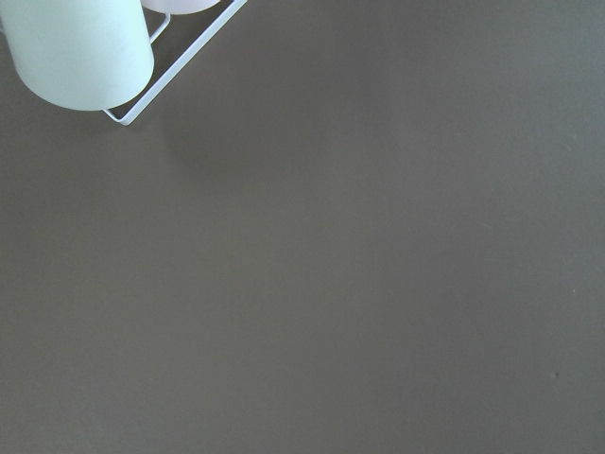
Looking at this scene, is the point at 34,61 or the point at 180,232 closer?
the point at 34,61

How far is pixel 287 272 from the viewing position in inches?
13.64

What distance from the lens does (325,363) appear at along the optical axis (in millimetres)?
350

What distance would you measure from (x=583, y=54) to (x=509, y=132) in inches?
3.53

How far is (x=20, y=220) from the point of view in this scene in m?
0.333

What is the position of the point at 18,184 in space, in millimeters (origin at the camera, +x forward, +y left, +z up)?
(333, 216, 34)

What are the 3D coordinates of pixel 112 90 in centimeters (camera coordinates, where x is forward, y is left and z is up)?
(24.9, 10.7, 7.9)

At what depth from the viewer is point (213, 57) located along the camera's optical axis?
338 mm

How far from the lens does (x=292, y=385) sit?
349 mm

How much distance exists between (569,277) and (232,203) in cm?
28.0

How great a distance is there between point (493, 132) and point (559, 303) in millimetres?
149

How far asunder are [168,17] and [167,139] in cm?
9.1

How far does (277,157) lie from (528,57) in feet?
0.716

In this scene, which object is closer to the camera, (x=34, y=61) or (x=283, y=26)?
(x=34, y=61)

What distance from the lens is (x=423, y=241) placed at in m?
0.352

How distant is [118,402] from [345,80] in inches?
12.08

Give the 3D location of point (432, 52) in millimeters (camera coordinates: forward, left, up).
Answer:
(348, -103, 140)

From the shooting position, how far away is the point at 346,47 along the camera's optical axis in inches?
13.55

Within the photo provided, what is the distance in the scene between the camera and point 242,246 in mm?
344

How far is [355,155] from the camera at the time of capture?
1.138ft

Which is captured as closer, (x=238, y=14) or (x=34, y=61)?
(x=34, y=61)
